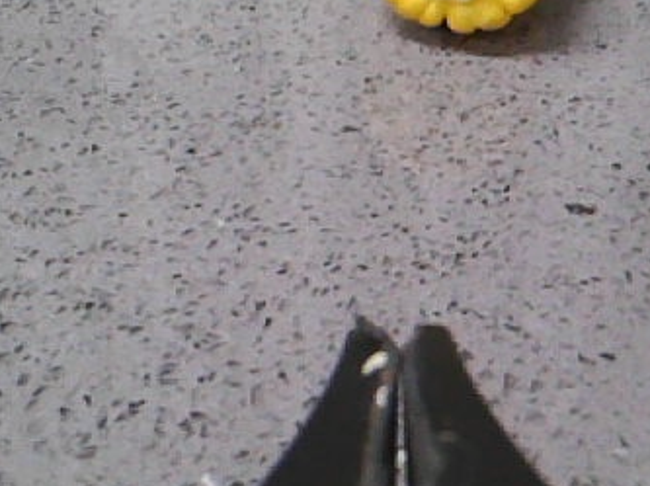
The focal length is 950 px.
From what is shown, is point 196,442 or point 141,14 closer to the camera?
point 196,442

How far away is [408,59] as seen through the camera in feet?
0.780

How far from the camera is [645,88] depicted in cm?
22.8

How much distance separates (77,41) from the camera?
0.805ft

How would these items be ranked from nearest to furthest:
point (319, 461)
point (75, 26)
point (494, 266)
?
point (319, 461)
point (494, 266)
point (75, 26)

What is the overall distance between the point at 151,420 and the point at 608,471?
0.241ft

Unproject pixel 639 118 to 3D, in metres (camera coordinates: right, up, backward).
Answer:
(0.074, 0.029, -0.219)

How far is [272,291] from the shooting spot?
7.16 inches

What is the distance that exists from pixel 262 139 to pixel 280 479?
0.450 ft

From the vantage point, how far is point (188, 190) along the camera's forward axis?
7.98 inches

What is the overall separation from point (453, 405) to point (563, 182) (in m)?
0.118

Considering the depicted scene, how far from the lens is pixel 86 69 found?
0.773 feet

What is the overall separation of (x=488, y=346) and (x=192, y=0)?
13.9 cm

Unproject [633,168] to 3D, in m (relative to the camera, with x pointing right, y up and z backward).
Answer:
(0.068, 0.016, -0.205)

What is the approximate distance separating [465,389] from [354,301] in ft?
0.267

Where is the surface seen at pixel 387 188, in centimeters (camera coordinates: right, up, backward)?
(1.3, 1.2, -20.2)

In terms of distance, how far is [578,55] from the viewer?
23.9 centimetres

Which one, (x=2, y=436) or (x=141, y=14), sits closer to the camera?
(x=2, y=436)

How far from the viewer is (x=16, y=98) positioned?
0.227m

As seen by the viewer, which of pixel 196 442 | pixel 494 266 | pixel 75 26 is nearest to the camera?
pixel 196 442

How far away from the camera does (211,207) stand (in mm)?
199

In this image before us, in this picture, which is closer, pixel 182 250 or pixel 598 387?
pixel 598 387

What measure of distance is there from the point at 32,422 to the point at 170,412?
0.022 meters
